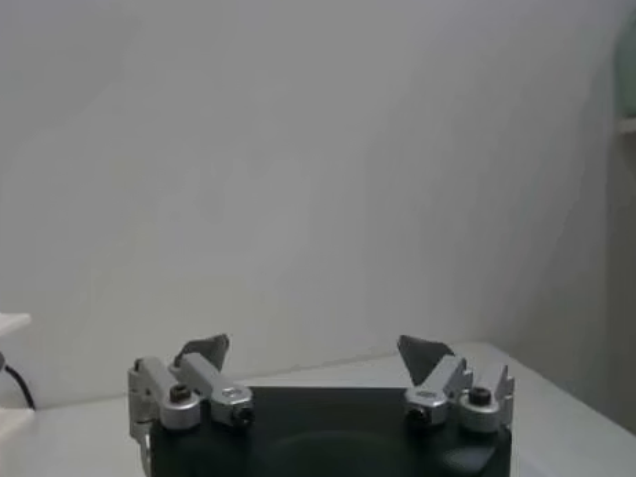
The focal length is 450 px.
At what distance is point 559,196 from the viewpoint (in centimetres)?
65.8

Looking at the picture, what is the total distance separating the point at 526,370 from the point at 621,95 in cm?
41.2

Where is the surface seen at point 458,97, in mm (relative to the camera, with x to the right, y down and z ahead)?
(190, -192, 623)

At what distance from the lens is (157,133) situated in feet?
1.888

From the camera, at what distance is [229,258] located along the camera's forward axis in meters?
0.598

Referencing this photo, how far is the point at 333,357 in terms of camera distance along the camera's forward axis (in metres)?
0.627

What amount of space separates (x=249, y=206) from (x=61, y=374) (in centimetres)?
33.4

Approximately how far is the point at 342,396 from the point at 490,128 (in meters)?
0.564

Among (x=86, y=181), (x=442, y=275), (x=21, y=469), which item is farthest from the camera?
(x=442, y=275)

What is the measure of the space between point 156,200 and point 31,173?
6.51 inches

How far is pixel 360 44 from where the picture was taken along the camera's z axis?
597 millimetres

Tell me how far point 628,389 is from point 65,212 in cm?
84.9

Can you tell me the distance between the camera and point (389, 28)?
23.65 inches

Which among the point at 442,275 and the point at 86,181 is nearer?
the point at 86,181

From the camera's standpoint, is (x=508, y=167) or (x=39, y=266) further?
(x=508, y=167)

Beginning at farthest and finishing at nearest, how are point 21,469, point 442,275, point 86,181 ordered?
point 442,275
point 86,181
point 21,469

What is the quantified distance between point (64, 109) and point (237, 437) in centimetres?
57.1

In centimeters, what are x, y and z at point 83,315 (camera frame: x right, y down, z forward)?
(-31.1, 10.1, 57.9)

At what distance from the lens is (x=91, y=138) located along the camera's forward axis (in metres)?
0.568

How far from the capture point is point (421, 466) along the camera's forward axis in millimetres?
124

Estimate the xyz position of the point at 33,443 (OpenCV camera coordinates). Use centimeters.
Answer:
(-33.0, 23.8, 50.3)

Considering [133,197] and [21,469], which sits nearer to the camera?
[21,469]

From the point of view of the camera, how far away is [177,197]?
585 millimetres
